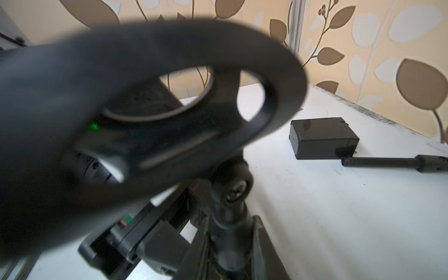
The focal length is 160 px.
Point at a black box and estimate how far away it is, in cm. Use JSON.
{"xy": [321, 138], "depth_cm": 27.9}
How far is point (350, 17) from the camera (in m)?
0.438
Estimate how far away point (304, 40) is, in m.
0.613
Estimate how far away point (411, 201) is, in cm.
22.3
